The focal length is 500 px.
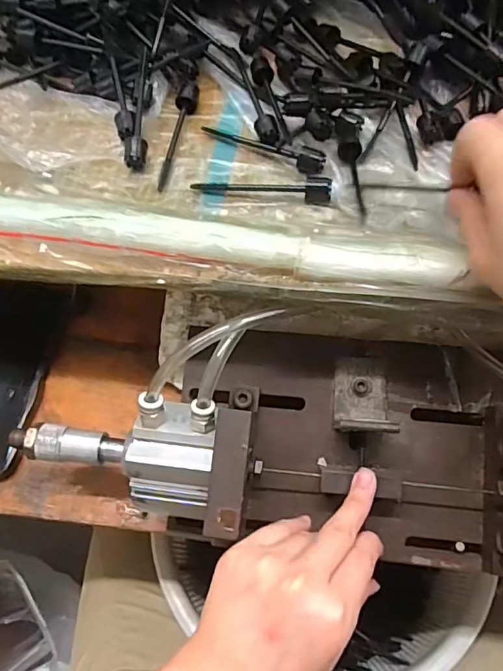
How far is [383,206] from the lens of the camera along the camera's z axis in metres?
0.308

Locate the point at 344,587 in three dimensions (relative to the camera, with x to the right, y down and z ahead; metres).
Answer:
(0.045, 0.122, 0.244)

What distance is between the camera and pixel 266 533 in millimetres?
277

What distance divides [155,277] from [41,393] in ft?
0.596

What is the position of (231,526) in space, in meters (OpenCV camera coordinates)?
(-0.011, 0.104, 0.275)

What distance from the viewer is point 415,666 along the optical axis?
1.571ft

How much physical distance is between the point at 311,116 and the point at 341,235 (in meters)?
0.088

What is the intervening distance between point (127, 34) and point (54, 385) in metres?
0.271

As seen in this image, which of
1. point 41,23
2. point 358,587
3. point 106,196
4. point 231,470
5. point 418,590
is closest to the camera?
point 358,587

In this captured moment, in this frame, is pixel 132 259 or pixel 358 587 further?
pixel 132 259

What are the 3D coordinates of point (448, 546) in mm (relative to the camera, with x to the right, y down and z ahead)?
(130, 140, 334)

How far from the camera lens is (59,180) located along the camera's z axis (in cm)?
32.8

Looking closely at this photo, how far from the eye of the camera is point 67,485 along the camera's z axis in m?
0.381

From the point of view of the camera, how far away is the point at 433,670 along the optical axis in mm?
464

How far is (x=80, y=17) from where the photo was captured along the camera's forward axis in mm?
364

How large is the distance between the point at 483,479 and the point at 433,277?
0.152m

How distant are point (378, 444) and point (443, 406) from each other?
0.052 m

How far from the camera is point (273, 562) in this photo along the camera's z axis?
0.246 metres

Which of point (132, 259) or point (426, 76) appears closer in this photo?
point (132, 259)

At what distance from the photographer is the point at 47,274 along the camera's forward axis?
0.305 meters

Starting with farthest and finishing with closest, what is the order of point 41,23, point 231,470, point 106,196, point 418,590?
point 418,590
point 41,23
point 106,196
point 231,470

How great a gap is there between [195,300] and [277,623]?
0.747ft

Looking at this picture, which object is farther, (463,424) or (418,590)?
(418,590)
